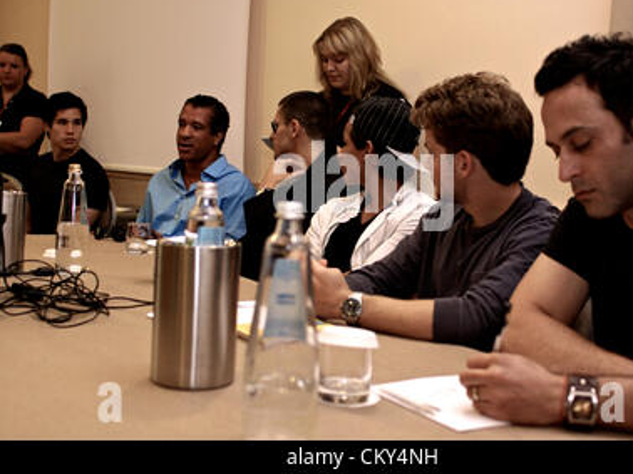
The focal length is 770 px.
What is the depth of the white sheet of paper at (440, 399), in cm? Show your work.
Opposite edges: (375, 386), (505, 424)
Actual span ≈ 18.8 cm
Span in the image = sqrt((505 - 375)^2 + (424 - 386)^2) = 135 px
Depth = focal length * actual span / span in the image = 770 * 18.8 / 135 = 107.2 cm
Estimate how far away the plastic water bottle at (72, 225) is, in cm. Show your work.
Opposite edges: (79, 164), (66, 270)
Actual span ≈ 30.9 cm
Span in the image = sqrt((79 - 66)^2 + (270 - 164)^2) = 107 px
Depth = focal length * actual span / span in the image = 770 * 30.9 / 107 = 222.4 cm
